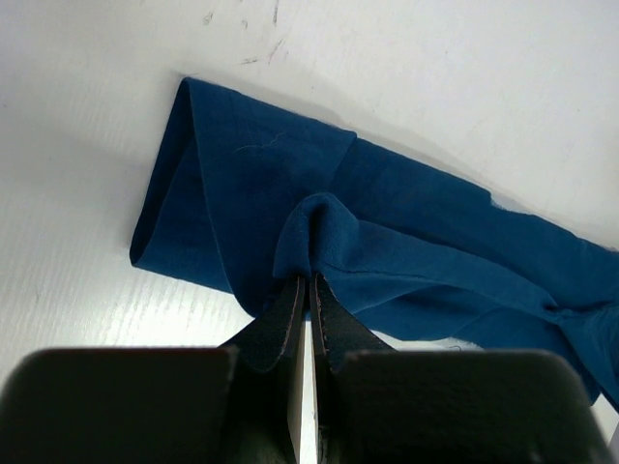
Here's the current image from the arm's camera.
Input: Is the separation between the spot at column 557, row 297 and the camera under 60 cm? Reply YES or NO.
Output: YES
Input: Any idea how far the spot at column 166, row 183 is from the spot at column 338, row 195? [cm]
Output: Around 10.5 cm.
Input: At what distance from the camera does the spot at column 40, row 120 appear? [cm]
Output: Its depth is about 16.7 cm.
Input: How far from the camera would you say the spot at column 166, row 183 is? [cm]
Output: It's about 19.5 cm away.
Input: distance camera the spot at column 394, row 359
[cm]
Output: Its depth is about 3.2 cm.
